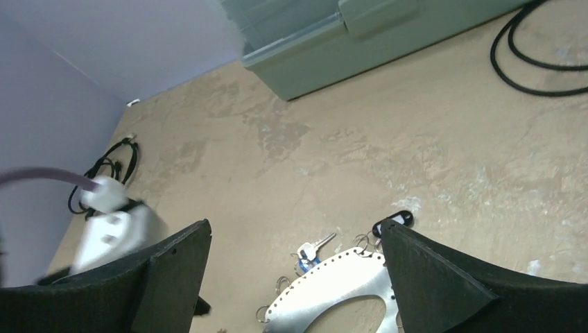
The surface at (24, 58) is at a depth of 705 mm.
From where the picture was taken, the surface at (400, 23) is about 400 mm away.
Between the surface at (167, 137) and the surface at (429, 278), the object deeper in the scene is the surface at (167, 137).
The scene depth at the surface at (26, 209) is 651 mm.
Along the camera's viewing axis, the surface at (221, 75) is 701 mm out.
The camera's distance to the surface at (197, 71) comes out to 785 mm.
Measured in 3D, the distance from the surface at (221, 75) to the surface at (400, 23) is 438 mm.
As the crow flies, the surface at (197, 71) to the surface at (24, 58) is 392 mm.
